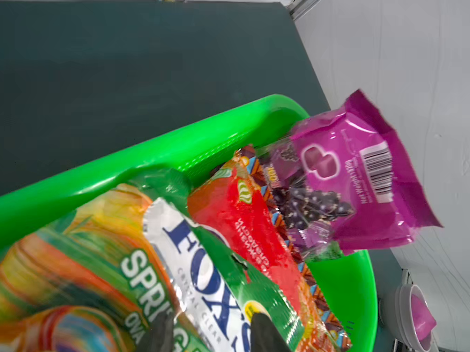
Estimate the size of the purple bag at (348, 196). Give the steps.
True size ≈ 12.2 cm
Endpoints: (311, 117), (373, 248)
Apparent size = √((373 - 311)² + (248 - 117)²) = 145 px
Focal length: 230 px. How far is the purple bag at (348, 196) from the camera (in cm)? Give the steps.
Depth = focal length · true size / apparent size = 230 · 12.2 / 145 = 19.4 cm
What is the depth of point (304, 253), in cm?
24.3
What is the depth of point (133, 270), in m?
0.089
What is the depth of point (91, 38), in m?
0.219
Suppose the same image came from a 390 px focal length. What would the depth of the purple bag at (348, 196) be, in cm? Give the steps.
Depth = focal length · true size / apparent size = 390 · 12.2 / 145 = 32.8 cm
